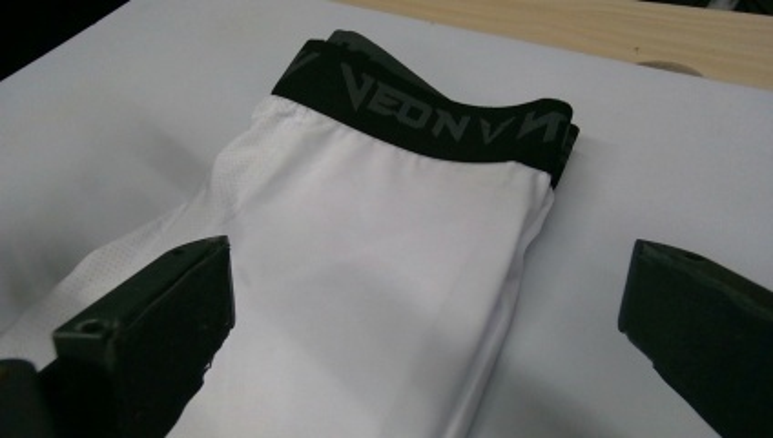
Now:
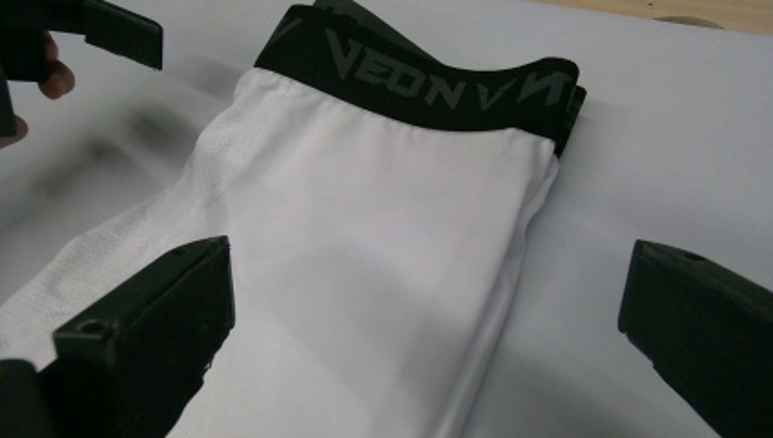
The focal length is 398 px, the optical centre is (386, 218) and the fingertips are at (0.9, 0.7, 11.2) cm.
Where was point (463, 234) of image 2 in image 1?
[466, 257]
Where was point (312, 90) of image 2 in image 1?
[328, 119]
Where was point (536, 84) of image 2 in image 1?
[535, 122]
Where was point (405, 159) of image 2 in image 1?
[413, 186]
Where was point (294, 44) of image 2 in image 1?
[311, 76]
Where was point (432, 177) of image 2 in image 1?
[438, 203]
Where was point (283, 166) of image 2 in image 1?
[297, 189]
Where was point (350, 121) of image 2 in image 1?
[362, 149]
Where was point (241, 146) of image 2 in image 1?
[257, 169]
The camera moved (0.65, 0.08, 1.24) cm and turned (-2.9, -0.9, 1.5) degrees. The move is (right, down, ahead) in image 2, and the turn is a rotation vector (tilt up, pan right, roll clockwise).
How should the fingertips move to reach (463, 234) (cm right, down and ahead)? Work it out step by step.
Match in image 1: (466, 257)
Lens distortion: small
With the camera's turn undone = (466, 257) rotated by (2.9, 0.9, -1.5) degrees = (473, 235)
Disparity in x = 473 - 463 = 10 px
Pixels from centre = 473 - 386 = 87 px
Depth = (focal length * move right - pixels from centre * move ahead) / disparity = (398 * 0.65 - 87 * 1.24) / 10 = (258.7 - 107.88) / 10 = 150.82 / 10 = 15.1 cm
Right of the camera = (x - centre x) * depth / focal length = (463 - 386) * 15.1 / 398 = 2.9 cm
Down from the camera = (y - centre y) * depth / focal length = (234 - 218) * 15.1 / 398 = 0.6 cm
From the fingertips = (right, down, depth) - fingertips = (2.9, 0.6, 15.1) - (0.9, 0.7, 11.2) = (2.0, -0.1, 3.9) cm
If I closed now, would that point be between the fingertips? no
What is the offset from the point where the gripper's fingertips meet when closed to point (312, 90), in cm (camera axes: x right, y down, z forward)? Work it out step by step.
Match in image 1: (328, 119)
Lens distortion: small
With the camera's turn undone = (328, 119) rotated by (2.9, 0.9, -1.5) degrees = (331, 99)
Disparity in x = 331 - 312 = 19 px
Pixels from centre = 331 - 386 = -55 px
Depth = (focal length * move right - pixels from centre * move ahead) / disparity = (398 * 0.65 - (-55) * 1.24) / 19 = (258.7 - (-68.2)) / 19 = 326.9 / 19 = 17.2 cm
Right of the camera = (x - centre x) * depth / focal length = (312 - 386) * 17.2 / 398 = -3.2 cm
Down from the camera = (y - centre y) * depth / focal length = (90 - 218) * 17.2 / 398 = -5.5 cm
From the fingertips = (right, down, depth) - fingertips = (-3.2, -5.5, 17.2) - (0.9, 0.7, 11.2) = (-4.1, -6.2, 6.0) cm
If I closed now, would that point be between the fingertips? no
